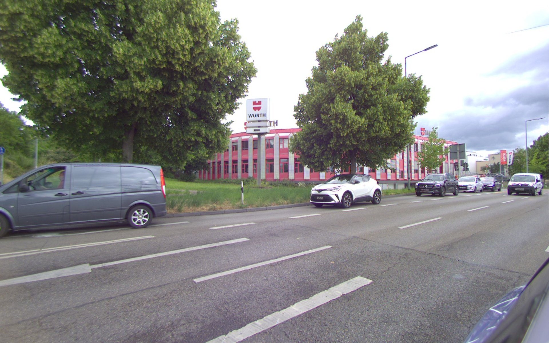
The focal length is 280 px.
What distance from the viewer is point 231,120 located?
13038 millimetres

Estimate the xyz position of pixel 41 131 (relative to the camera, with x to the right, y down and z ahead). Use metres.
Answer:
(-8.71, -1.33, 10.77)

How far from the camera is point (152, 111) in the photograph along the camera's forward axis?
10066mm

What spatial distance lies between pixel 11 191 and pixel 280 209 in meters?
8.70

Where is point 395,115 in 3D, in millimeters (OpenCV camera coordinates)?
(7450, -3062, 16955)

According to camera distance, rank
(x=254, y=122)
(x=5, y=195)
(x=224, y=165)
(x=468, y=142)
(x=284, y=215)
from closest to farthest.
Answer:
(x=5, y=195) < (x=284, y=215) < (x=254, y=122) < (x=468, y=142) < (x=224, y=165)

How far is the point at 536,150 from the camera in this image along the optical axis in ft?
187

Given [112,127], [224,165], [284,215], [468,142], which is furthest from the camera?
[224,165]

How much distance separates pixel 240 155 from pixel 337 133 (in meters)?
27.3

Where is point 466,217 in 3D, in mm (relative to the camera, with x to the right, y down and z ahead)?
(6629, 1593, 9603)

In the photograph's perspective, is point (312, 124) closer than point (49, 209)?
No

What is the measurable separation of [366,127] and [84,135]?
574 inches

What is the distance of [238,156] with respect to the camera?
43.6m

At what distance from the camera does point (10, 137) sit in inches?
1082

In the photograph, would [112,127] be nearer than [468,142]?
Yes

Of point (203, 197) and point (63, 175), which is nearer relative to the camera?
point (63, 175)

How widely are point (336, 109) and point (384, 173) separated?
92.2ft

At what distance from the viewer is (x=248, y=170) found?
42.2 metres

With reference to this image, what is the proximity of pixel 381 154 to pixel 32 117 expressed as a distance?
19.4 metres

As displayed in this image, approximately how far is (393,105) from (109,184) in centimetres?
1549

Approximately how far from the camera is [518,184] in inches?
907

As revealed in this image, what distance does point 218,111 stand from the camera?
11.8 metres

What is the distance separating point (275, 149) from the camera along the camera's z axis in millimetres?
40397
